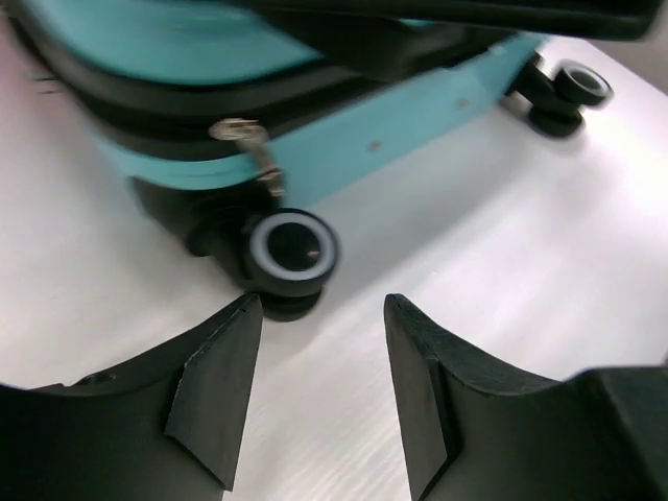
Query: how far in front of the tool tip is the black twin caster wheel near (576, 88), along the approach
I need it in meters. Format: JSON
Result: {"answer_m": 0.27}
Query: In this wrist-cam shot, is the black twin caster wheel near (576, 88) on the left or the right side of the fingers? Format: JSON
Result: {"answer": "right"}
